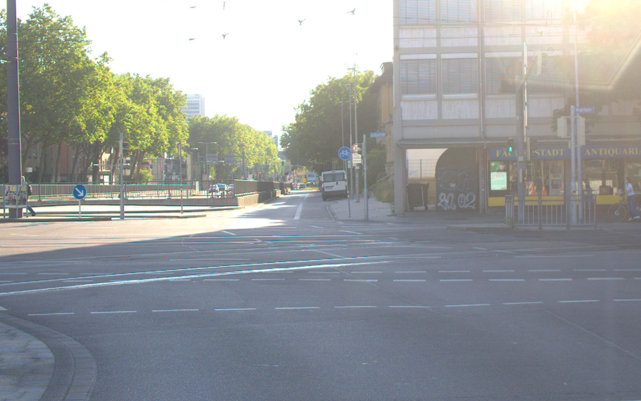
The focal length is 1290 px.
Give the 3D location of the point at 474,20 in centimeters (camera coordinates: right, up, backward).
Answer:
(656, 763, -5492)

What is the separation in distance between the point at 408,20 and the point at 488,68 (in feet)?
13.0

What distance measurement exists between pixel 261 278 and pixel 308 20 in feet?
42.1

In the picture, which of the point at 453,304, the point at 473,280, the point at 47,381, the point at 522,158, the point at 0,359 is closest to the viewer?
the point at 47,381

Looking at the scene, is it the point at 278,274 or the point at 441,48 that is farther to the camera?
the point at 441,48

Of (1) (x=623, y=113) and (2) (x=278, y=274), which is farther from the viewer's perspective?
(1) (x=623, y=113)

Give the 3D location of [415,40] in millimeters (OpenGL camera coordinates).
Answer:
(4091, 6819, -55202)

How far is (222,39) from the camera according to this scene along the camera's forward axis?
1349 inches

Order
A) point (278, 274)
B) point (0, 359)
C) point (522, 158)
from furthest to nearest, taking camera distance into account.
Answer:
1. point (522, 158)
2. point (278, 274)
3. point (0, 359)

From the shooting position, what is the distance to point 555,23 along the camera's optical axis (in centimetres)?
5466

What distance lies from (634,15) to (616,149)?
21.9ft

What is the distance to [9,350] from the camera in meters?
11.3

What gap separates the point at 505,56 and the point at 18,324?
4339cm

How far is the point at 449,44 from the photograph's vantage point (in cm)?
5508

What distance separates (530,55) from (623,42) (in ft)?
12.9

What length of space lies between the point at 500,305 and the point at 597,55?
1602 inches

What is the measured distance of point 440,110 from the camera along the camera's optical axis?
181 feet

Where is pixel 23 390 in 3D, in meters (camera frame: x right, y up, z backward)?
(-2.14, -1.36, -9.27)

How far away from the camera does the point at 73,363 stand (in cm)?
1062

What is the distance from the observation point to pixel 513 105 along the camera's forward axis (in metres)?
54.9

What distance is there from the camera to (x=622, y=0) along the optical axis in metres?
49.1

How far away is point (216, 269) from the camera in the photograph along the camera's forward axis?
21.5 meters
